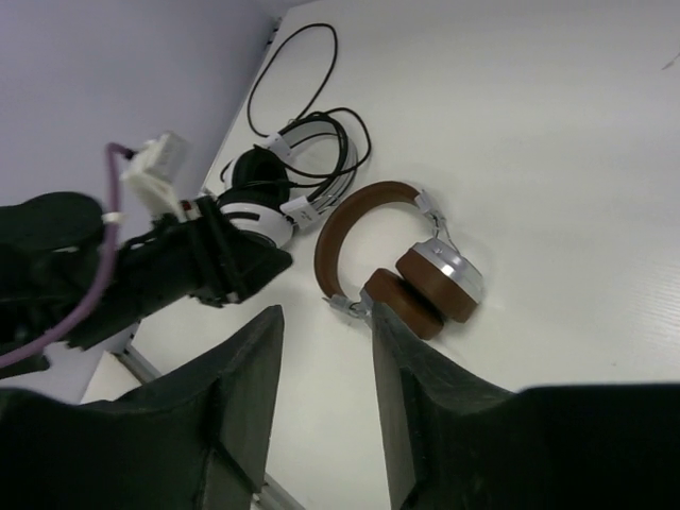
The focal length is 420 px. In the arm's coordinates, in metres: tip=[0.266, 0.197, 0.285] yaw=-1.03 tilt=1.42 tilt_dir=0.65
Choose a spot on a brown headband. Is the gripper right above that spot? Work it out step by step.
Brown headband: pixel (388, 191)
Going straight down, the gripper lands at: (529, 411)
Error right in the picture ≈ -0.091 m
Error up in the picture ≈ 0.238 m
Picture right, in the arm's axes = (cos(yaw), sin(yaw)) = (cos(-1.03), sin(-1.03)) = (0.515, -0.857)
Picture up, in the arm's axes = (-sin(yaw), cos(yaw)) = (0.857, 0.515)
Move = error right × picture right + error up × picture up = -0.091 × (0.515, -0.857) + 0.238 × (0.857, 0.515) = (0.157, 0.201) m
New position = tip + move = (0.266, 0.197) + (0.157, 0.201) = (0.423, 0.398) m
Length of the move = √(0.157² + 0.201²) = 0.255 m
Lined up (within 0.02 m)? 0.255 ≥ 0.02, so no
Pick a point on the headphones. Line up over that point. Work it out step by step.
Headphones: pixel (440, 286)
Going straight down, the gripper lands at: (529, 411)
Error right in the picture ≈ -0.032 m
Error up in the picture ≈ 0.092 m
Picture right, in the arm's axes = (cos(yaw), sin(yaw)) = (cos(-1.03), sin(-1.03)) = (0.515, -0.857)
Picture up, in the arm's axes = (-sin(yaw), cos(yaw)) = (0.857, 0.515)
Move = error right × picture right + error up × picture up = -0.032 × (0.515, -0.857) + 0.092 × (0.857, 0.515) = (0.062, 0.075) m
New position = tip + move = (0.266, 0.197) + (0.062, 0.075) = (0.328, 0.272) m
Length of the move = √(0.062² + 0.075²) = 0.097 m
Lined up to begin with (within 0.02 m)? 0.097 ≥ 0.02, so no
